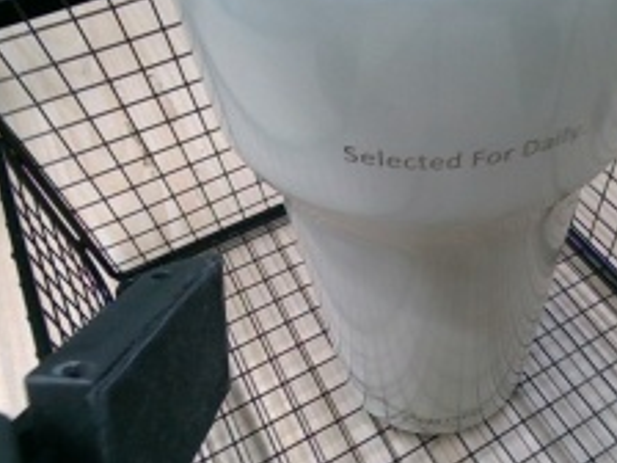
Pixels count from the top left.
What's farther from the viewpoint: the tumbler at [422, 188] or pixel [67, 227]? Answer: pixel [67, 227]
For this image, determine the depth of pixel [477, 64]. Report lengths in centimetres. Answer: 8 cm
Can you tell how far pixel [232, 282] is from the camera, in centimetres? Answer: 29 cm
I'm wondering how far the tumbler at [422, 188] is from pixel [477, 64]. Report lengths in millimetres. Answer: 25 mm
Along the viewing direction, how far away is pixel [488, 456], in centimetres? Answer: 22 cm
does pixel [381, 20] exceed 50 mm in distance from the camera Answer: yes
